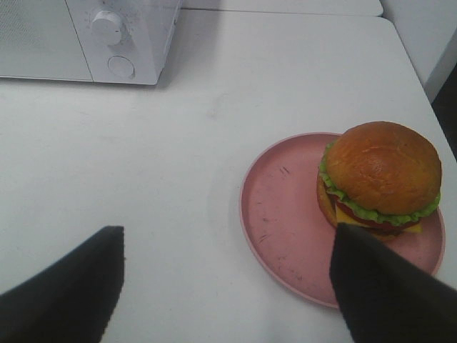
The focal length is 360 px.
(1) In this image, is the flat round pink plate seen at (285,222) less than 14 centimeters from the tips of the fingers? Write 1 for yes and 0 for no.
Solution: 0
